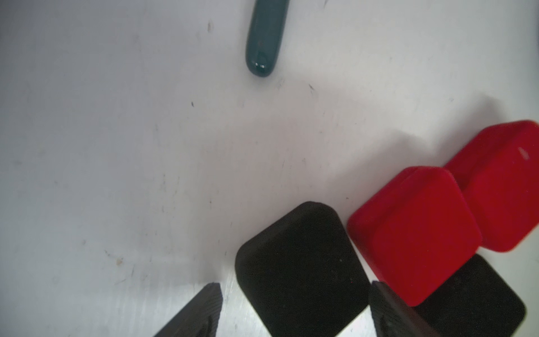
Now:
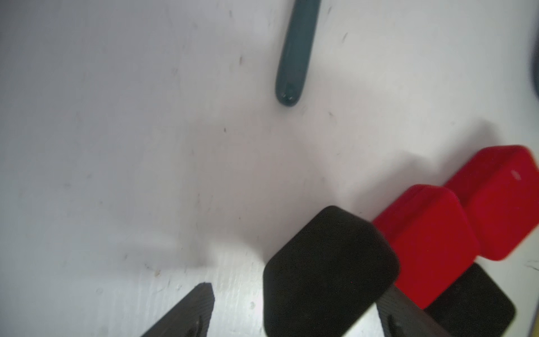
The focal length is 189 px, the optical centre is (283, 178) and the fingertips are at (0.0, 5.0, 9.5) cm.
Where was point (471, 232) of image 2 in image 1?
[472, 219]
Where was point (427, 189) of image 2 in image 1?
[420, 170]
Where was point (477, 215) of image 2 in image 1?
[479, 199]
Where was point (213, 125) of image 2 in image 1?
[179, 99]
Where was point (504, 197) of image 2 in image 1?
[512, 180]
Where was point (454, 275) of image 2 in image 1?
[452, 268]
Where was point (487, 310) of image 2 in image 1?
[491, 308]
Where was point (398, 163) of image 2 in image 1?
[388, 143]
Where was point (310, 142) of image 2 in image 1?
[289, 118]
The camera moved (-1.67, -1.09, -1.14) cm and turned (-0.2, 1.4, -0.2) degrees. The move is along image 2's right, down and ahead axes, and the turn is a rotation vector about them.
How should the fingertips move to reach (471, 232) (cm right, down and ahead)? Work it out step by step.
Match in image 1: (472, 219)
Lens distortion: small, but non-square pixels can throw off triangulation
Estimated depth ≈ 12.0 cm
Right of the camera ≈ 12.0 cm
Down from the camera ≈ 3.2 cm
From the fingertips = (right, down, depth) - fingertips = (12.0, 3.2, 12.0) - (0.0, 5.0, 9.5) = (12.0, -1.8, 2.5) cm
Is that point where the fingertips would close? no
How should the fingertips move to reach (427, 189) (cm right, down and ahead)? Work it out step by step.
Match in image 1: (420, 170)
Lens distortion: small
Without the rotation = (420, 170) rotated by (0.2, -1.4, 0.2) degrees = (413, 170)
Parallax in y = 170 - 189 = -19 px
Pixels from centre = 170 - 178 = -8 px
Depth = (focal length * move down - pixels from centre * move ahead) / parallax = (189 * (-1.09) - (-8) * (-1.14)) / (-19) = (-206.01 - 9.12) / (-19) = -215.13 / (-19) = 11.3 cm
Right of the camera = (x - centre x) * depth / focal length = (427 - 283) * 11.3 / 189 = 8.6 cm
Down from the camera = (y - centre y) * depth / focal length = (189 - 178) * 11.3 / 189 = 0.7 cm
From the fingertips = (right, down, depth) - fingertips = (8.6, 0.7, 11.3) - (0.0, 5.0, 9.5) = (8.6, -4.3, 1.8) cm
Is that point where the fingertips would close? no
